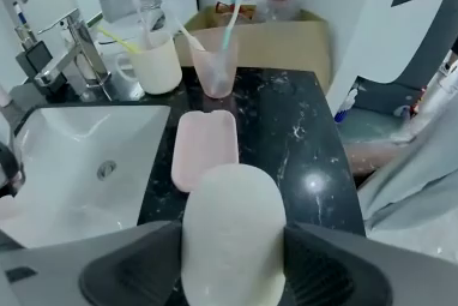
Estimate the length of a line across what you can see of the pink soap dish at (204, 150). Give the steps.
Physical size ~ 8.9 cm
Edges: (174, 151), (237, 151)
Size in pixels = 237 - 174 = 63 px
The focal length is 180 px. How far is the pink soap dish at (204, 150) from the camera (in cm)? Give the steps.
Depth = focal length * physical size / size in pixels = 180 * 8.9 / 63 = 25.4 cm
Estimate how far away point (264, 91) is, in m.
0.337
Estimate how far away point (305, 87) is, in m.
0.348
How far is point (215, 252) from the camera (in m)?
0.080
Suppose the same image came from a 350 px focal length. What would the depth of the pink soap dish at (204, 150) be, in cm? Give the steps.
Depth = focal length * physical size / size in pixels = 350 * 8.9 / 63 = 49.4 cm
